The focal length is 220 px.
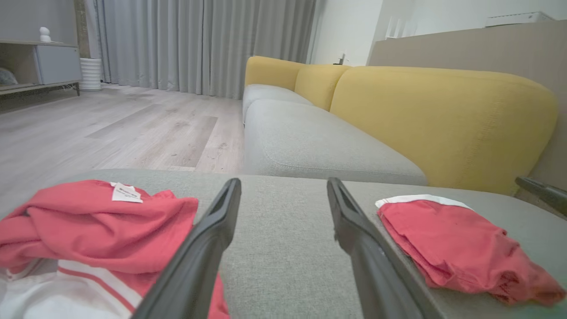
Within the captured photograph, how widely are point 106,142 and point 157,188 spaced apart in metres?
1.328

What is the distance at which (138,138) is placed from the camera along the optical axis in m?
1.414

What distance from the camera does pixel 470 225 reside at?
28.1 centimetres

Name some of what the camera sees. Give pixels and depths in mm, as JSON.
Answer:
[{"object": "yellow sofa backrest", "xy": [443, 119], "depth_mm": 712}]

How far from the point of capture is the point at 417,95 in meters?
0.833

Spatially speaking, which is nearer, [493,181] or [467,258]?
[467,258]

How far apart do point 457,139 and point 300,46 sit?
322.8 centimetres

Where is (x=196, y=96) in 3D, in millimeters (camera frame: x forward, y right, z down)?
(3081, -1249, -1043)

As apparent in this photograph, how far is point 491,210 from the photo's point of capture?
419 millimetres

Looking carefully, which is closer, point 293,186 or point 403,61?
point 293,186

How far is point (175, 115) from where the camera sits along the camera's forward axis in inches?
79.55

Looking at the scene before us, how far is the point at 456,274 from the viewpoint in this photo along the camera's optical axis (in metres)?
0.193

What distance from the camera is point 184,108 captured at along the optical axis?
234.1 cm

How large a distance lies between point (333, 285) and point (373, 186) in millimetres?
280

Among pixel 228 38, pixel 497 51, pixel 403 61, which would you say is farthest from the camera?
pixel 228 38

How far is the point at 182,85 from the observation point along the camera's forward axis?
10.609ft

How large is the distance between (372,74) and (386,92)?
23.1 cm

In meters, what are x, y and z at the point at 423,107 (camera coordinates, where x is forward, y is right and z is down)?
(0.796, 0.519, -0.232)
